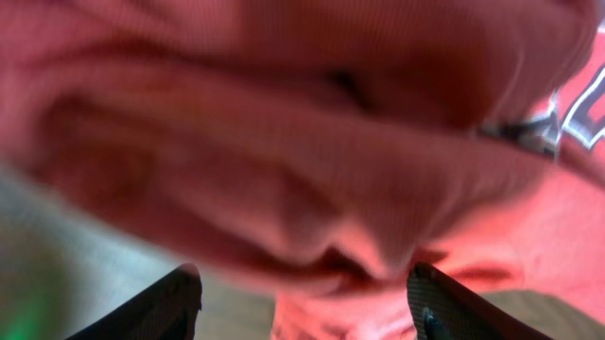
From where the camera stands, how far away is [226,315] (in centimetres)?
15.0

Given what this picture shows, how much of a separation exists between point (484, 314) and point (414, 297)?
3.3 centimetres

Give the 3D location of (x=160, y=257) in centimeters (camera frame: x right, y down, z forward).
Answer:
(-5.7, 3.4, 12.1)

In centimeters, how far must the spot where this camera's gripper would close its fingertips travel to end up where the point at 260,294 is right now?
6.1

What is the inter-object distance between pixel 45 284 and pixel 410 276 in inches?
5.28

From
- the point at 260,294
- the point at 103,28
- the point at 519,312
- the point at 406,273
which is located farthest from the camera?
the point at 519,312

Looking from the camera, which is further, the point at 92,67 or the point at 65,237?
the point at 65,237

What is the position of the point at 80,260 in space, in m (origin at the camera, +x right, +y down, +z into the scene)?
(-0.084, 0.033, 0.113)

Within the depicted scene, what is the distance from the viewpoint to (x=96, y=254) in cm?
11.4

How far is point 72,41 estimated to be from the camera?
0.071 metres

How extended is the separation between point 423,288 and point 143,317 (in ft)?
0.231

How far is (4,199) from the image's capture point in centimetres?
9.4

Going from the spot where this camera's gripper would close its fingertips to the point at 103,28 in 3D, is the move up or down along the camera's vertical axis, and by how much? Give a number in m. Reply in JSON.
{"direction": "up", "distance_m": 0.067}

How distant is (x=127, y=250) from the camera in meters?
0.116

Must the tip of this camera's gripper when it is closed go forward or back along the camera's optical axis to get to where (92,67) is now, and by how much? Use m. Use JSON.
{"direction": "back", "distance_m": 0.022}

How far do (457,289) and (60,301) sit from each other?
145 millimetres

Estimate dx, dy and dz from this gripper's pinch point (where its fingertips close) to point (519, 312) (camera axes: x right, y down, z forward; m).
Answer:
(0.161, 0.072, 0.131)

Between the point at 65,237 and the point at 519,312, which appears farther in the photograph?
the point at 519,312

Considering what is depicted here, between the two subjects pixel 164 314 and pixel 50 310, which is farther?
pixel 50 310

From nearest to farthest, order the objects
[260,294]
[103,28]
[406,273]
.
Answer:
[103,28]
[406,273]
[260,294]

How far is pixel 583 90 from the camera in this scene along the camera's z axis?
0.115 m

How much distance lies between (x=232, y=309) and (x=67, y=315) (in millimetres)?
68

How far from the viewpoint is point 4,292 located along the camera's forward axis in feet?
0.371

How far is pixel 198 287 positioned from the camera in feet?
0.317

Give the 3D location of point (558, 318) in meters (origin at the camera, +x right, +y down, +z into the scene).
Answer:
(0.211, 0.123, 0.253)

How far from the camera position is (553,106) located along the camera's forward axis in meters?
0.116

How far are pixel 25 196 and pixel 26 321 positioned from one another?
6.6cm
